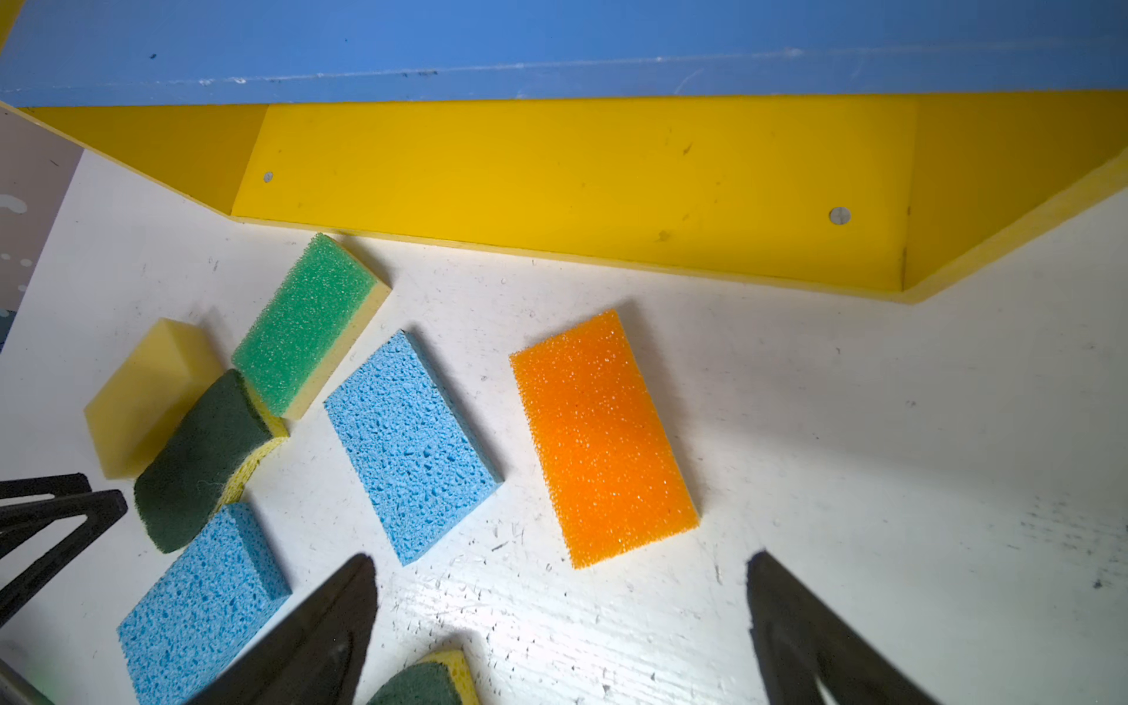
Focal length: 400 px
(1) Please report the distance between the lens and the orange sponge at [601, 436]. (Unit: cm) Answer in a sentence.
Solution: The orange sponge at [601, 436] appears at a camera distance of 21.4 cm.
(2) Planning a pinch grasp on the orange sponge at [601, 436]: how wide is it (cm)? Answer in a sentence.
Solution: The span of the orange sponge at [601, 436] from edge to edge is 6.8 cm.
